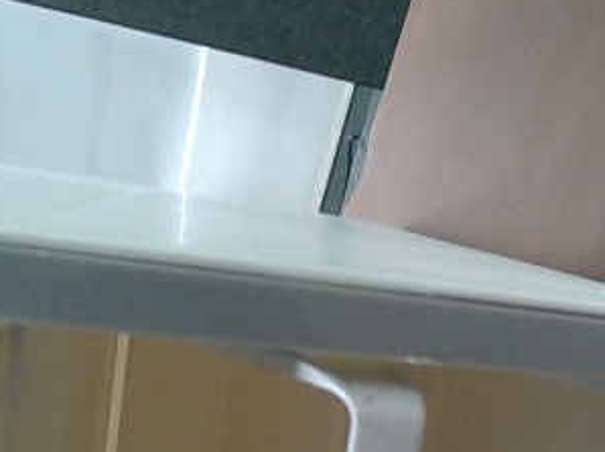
Input: Could you check which is nearer to the camera, the spot at [269, 288] or point [488, 5]?
Output: the spot at [269, 288]
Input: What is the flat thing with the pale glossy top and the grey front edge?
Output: A table or counter top
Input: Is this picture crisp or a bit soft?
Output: A bit soft and blurry
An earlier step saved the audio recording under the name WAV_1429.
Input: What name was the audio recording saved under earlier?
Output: The recording was saved as WAV_1429.
Input: Distance from the spot at [269, 288] to point [1, 234]?
Output: 3.6 centimetres
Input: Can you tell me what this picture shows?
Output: A tilted close-up shows the edge of a white surface with a grey front, a curved pale metal piece below it, and a large pinkish-tan surface rising at the right.
